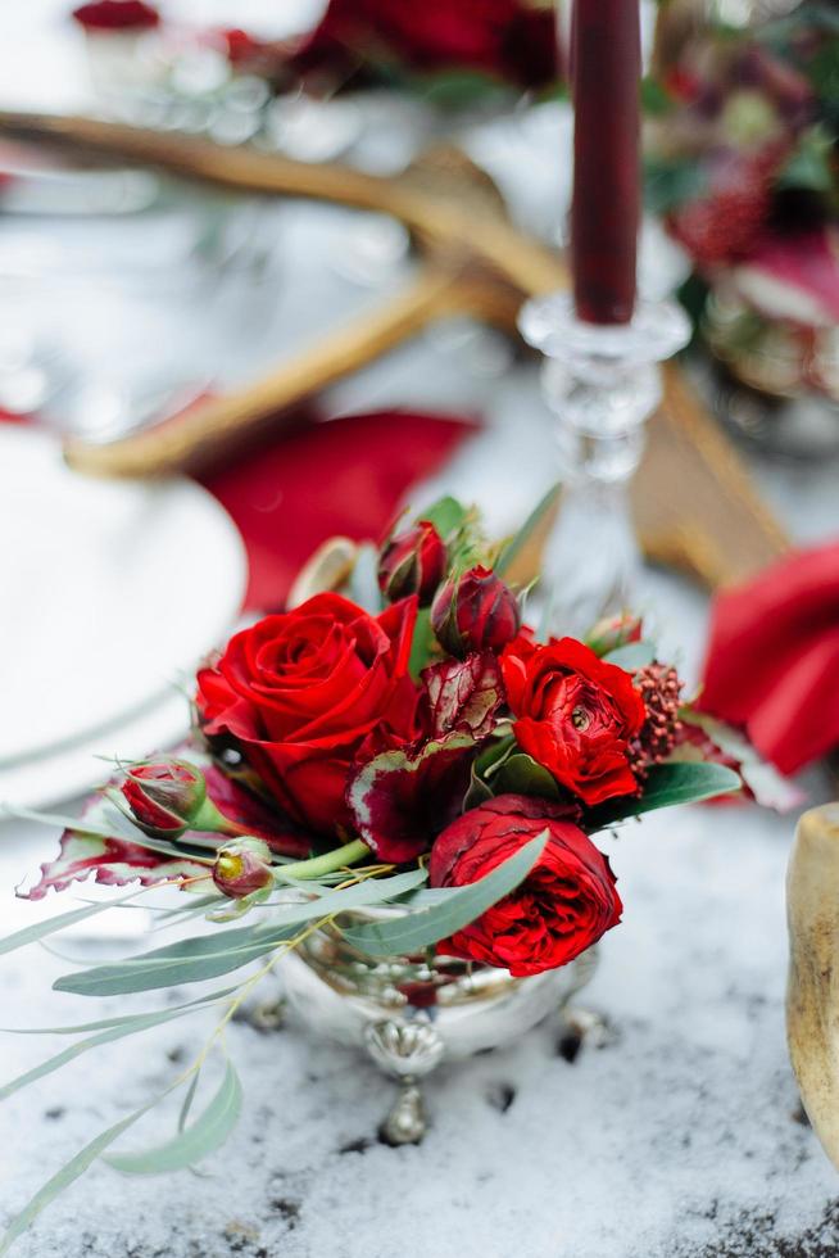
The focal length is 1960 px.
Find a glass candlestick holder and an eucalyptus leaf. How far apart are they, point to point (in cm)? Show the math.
Glass candlestick holder: at (598, 447), depth ≈ 69.9 cm
Eucalyptus leaf: at (163, 969), depth ≈ 50.0 cm
Difference in the image plane ≈ 20.0 cm
Depth difference = 69.9 - 50.0 = 19.9 cm
Straight-line distance = sqrt(difference in the image plane^2 + depth difference^2) = sqrt(20.0^2 + 19.9^2) = 28.2 cm
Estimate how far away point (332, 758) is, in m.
0.524
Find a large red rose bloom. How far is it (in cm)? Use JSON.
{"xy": [314, 698], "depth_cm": 51.7}
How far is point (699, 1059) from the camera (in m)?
0.600
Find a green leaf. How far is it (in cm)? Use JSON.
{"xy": [227, 944], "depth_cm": 50.5}
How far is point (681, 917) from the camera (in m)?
0.657
